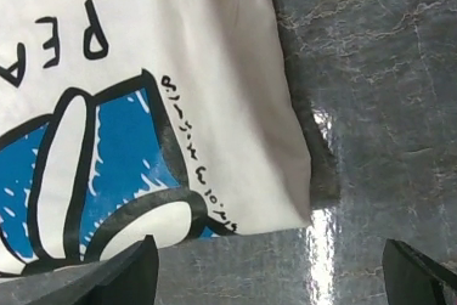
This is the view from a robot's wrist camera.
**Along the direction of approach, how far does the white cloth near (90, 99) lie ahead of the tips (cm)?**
Around 9 centimeters forward.

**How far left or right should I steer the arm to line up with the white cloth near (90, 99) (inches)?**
Estimate: 3 inches to the left.

